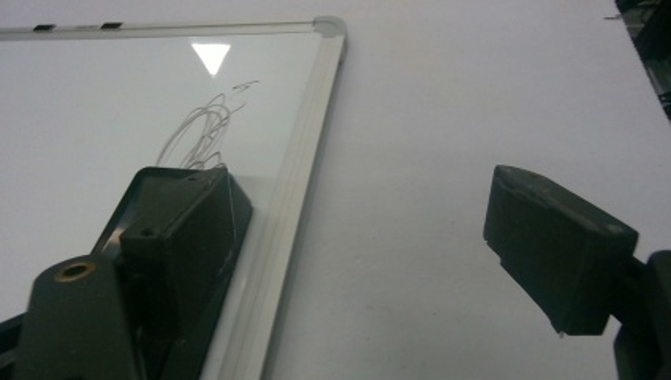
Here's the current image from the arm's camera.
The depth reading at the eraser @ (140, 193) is 0.16 m.
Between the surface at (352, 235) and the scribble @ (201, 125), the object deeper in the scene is the scribble @ (201, 125).
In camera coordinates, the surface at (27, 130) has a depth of 0.23 m.
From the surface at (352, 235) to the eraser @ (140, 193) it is 0.10 m.
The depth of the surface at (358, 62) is 0.24 m.
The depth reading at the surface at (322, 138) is 0.20 m.
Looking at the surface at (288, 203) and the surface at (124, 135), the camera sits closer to the surface at (288, 203).
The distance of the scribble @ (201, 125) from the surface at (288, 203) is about 0.09 m.
